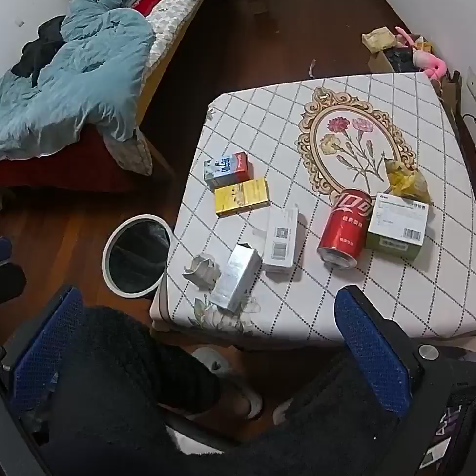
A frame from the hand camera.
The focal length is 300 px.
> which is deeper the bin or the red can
bin
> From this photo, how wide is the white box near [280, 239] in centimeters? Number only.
4.7
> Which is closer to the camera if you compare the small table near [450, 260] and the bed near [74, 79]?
small table
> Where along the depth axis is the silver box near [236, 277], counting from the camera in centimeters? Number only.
45.4
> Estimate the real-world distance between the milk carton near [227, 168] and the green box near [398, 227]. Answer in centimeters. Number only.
33.4
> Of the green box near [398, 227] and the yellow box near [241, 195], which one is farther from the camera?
yellow box
